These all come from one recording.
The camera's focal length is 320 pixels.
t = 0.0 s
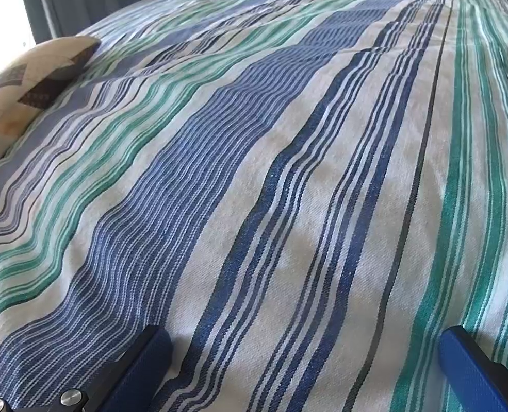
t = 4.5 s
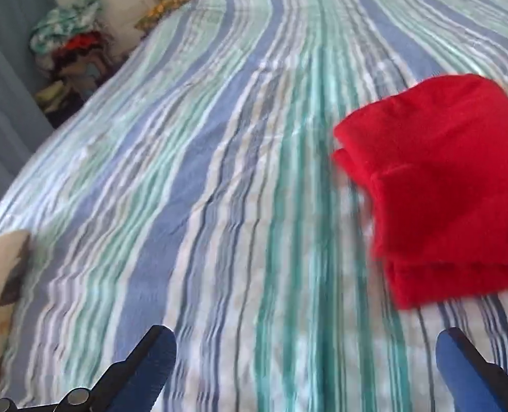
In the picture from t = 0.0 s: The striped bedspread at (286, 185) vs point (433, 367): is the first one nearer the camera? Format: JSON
{"estimate": false}
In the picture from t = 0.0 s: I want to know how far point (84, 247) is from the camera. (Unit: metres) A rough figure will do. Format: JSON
{"estimate_m": 0.13}
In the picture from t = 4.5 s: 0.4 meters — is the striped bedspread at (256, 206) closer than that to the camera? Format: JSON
{"estimate": true}
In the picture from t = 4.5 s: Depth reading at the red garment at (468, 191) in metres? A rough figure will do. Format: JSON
{"estimate_m": 0.20}
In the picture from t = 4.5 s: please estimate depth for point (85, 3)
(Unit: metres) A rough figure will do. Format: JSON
{"estimate_m": 1.60}
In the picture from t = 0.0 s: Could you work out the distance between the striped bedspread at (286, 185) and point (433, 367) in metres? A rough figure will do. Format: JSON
{"estimate_m": 0.08}
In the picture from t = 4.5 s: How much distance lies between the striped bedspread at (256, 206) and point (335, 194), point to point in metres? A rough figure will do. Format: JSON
{"estimate_m": 0.07}
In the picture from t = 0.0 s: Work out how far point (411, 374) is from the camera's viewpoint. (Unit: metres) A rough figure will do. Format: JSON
{"estimate_m": 0.07}
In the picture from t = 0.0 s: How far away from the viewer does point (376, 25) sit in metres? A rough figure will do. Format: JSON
{"estimate_m": 0.27}
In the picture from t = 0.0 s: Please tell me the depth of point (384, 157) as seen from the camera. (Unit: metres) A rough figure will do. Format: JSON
{"estimate_m": 0.13}
